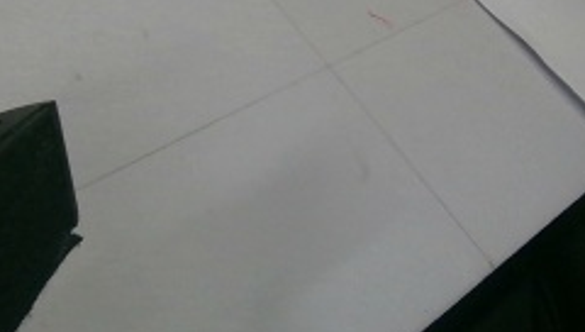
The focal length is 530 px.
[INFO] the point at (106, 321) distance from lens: 6 inches
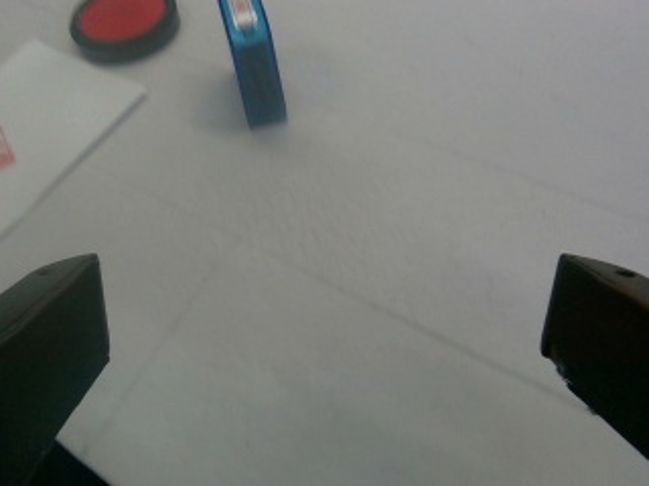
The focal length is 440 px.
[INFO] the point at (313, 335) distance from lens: 7 inches
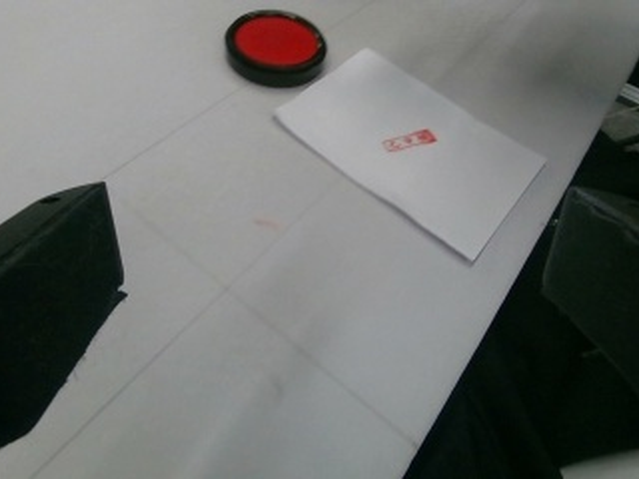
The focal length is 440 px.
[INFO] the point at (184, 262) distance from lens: 8 inches
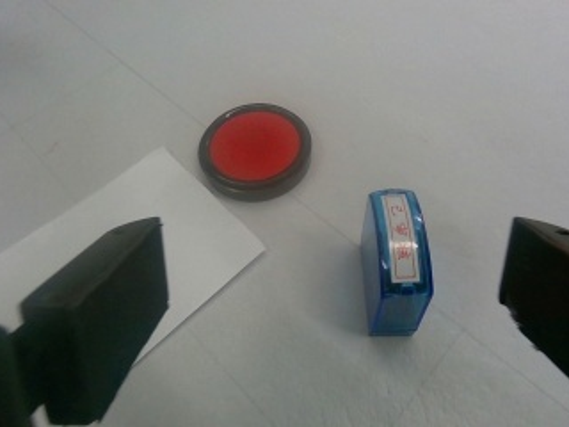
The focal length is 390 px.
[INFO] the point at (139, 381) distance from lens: 7 inches
